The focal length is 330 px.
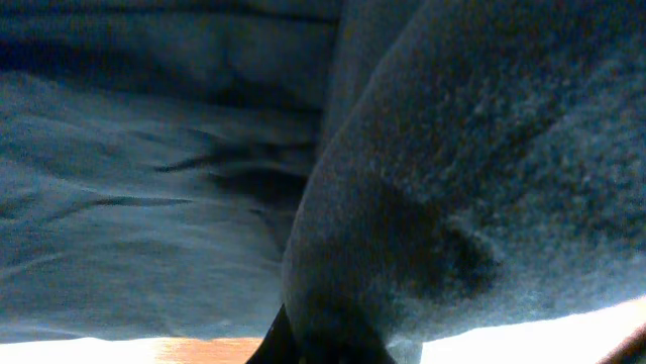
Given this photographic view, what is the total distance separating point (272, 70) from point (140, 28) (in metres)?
0.046

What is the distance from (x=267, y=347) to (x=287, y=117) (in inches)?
3.47

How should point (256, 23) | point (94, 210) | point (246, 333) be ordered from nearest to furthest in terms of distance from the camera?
point (256, 23), point (94, 210), point (246, 333)

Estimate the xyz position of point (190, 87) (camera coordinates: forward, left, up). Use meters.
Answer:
(0.120, 0.048, 0.034)

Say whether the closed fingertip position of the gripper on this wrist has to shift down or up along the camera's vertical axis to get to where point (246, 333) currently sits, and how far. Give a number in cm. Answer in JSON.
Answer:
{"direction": "down", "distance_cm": 5.0}

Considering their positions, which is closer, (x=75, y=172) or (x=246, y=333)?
(x=75, y=172)

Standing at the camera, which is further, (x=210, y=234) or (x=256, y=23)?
(x=210, y=234)

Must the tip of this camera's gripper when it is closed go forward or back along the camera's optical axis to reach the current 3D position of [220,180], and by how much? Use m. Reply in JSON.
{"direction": "forward", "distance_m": 0.042}

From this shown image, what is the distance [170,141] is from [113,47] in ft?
0.120

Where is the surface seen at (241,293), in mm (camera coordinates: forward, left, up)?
(167, 40, -58)

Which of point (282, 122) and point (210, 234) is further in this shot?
point (210, 234)

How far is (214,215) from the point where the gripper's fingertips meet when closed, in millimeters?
72

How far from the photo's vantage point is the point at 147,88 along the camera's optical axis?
0.388ft

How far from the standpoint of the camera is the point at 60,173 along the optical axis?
4.91 inches

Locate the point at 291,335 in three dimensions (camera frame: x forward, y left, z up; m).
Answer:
(0.064, 0.006, -0.030)

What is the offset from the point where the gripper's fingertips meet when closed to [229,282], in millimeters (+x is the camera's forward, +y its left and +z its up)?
(69, 45, -16)

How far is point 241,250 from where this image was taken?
15.6 centimetres

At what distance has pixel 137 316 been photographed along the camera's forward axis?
6.56 inches

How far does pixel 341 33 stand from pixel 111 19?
0.077 metres

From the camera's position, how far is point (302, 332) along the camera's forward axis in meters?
0.065

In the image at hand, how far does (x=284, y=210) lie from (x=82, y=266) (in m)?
0.094

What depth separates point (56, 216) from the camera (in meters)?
0.135

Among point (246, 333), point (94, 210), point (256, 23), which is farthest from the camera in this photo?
point (246, 333)

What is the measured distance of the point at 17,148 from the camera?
118 mm

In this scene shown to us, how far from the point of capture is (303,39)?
11.6 cm

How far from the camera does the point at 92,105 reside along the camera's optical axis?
118mm
